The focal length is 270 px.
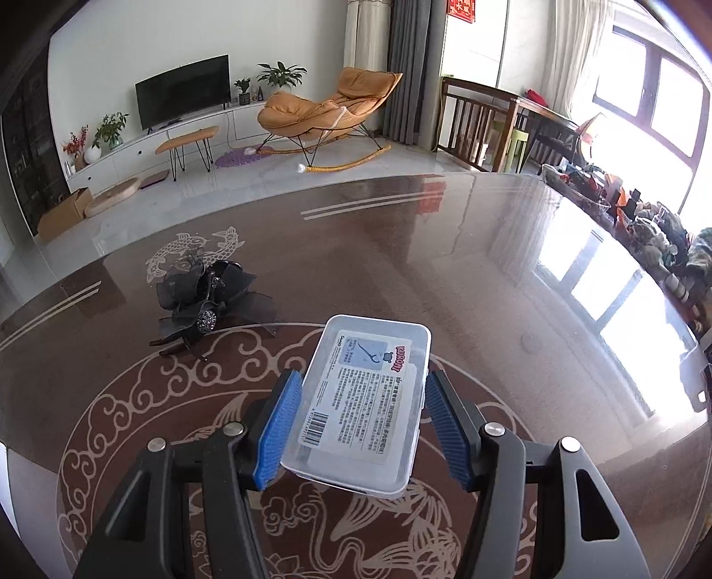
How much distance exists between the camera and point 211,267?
0.600ft

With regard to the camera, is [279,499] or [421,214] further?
[421,214]

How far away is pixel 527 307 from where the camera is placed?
21.6 centimetres

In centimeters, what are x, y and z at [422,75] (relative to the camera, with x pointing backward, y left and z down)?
(-161.8, -51.4, -190.0)

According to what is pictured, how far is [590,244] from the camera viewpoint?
0.318 metres

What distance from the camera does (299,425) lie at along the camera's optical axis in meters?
0.115

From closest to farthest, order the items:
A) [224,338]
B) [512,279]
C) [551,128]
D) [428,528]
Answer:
[428,528] → [224,338] → [512,279] → [551,128]

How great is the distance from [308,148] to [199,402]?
6.062ft

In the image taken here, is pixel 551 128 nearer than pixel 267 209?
No

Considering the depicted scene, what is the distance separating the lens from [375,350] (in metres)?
0.142

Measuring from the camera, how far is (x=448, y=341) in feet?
0.620

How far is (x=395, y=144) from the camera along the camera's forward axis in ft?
6.946

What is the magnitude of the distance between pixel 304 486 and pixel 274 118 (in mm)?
1755

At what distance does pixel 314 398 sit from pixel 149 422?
4.86 inches

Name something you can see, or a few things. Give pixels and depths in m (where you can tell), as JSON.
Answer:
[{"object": "clear plastic box", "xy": [370, 401]}, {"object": "dark glossy table", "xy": [401, 250], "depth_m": 0.254}, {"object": "black bow clip", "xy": [209, 299], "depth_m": 0.165}, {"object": "dark brown desk", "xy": [445, 276], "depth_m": 0.234}]

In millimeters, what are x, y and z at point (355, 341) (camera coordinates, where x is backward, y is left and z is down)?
(-146, 3, 19)

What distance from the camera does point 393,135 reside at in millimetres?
2169

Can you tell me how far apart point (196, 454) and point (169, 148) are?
2219 mm
